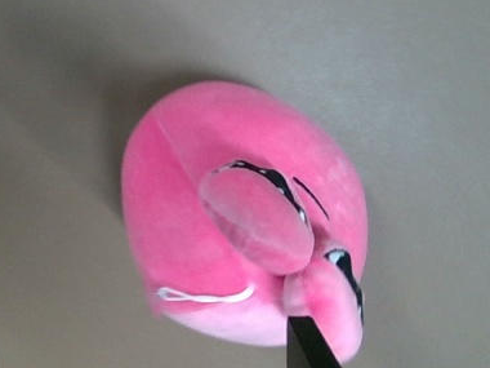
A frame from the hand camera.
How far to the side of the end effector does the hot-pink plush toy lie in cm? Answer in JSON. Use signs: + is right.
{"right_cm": 4.1}
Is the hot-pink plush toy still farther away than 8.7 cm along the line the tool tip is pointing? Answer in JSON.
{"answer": false}
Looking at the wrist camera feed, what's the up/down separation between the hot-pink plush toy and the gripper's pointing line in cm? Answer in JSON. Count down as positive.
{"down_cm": -3.0}
